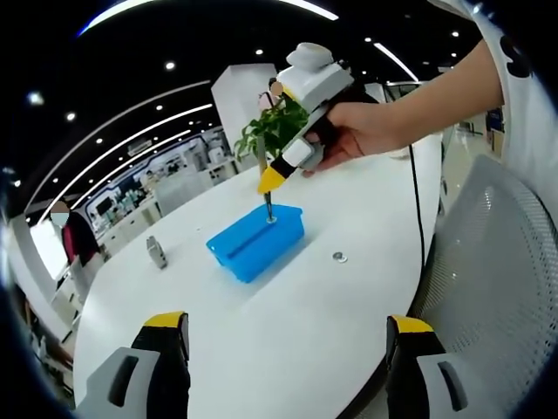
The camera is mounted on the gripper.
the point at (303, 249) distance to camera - 332 millimetres
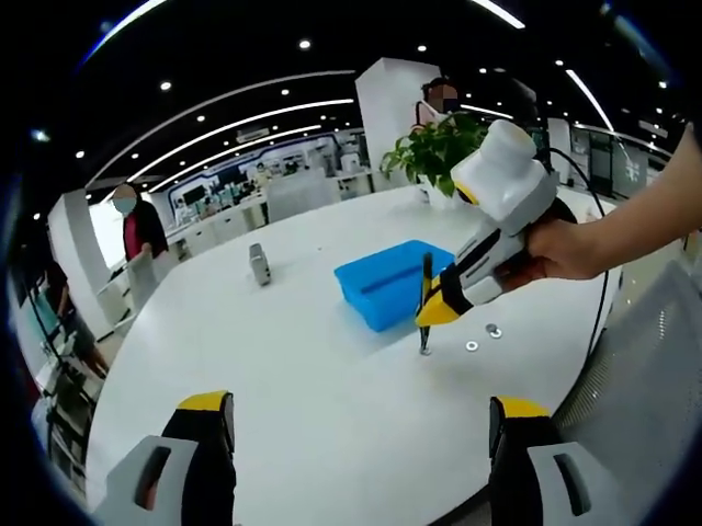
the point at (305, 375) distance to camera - 263 millimetres
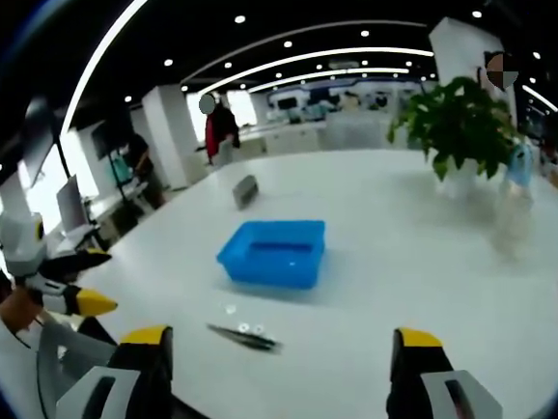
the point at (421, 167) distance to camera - 660 millimetres
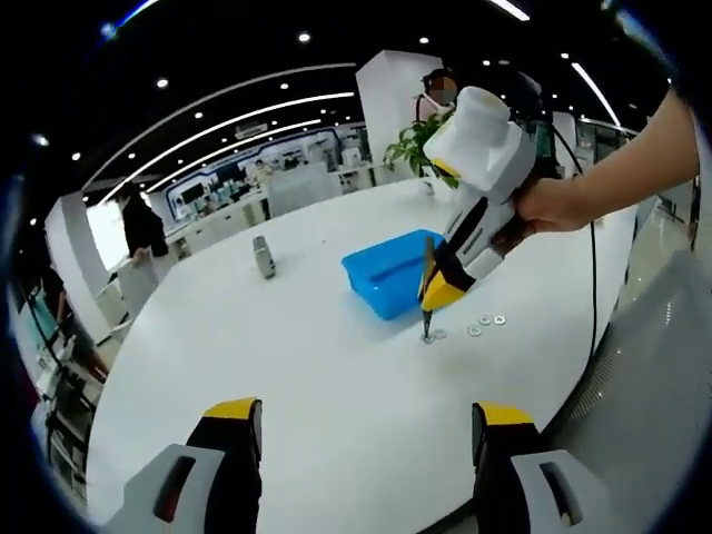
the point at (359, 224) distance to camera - 668 millimetres
